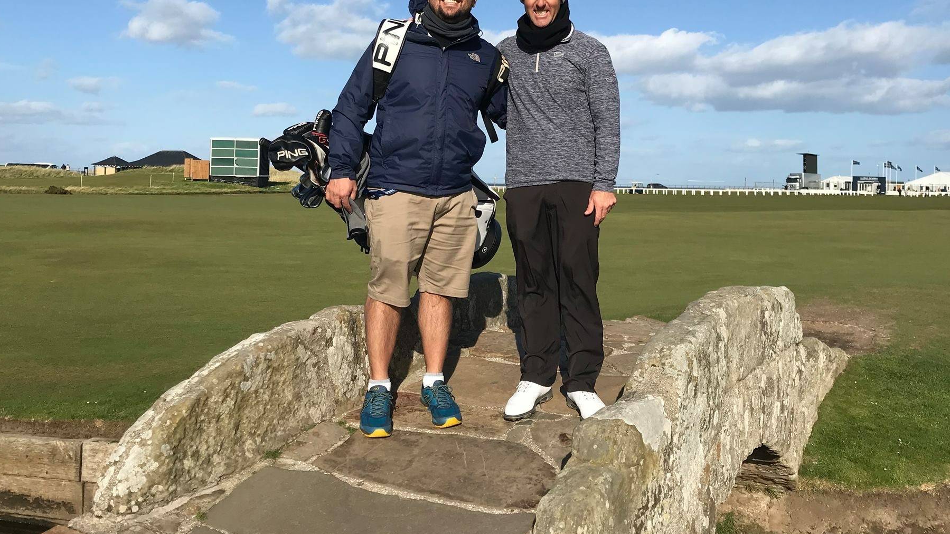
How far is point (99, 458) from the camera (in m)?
5.141
